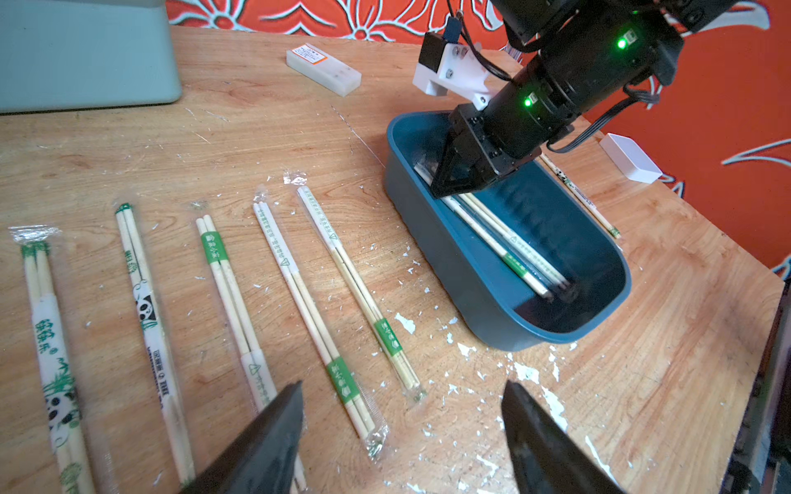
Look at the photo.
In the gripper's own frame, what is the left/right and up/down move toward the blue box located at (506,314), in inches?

Right 2.8 inches, down 1.5 inches.

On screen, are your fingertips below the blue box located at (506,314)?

Yes.

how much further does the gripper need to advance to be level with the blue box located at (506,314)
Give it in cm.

8.1 centimeters.

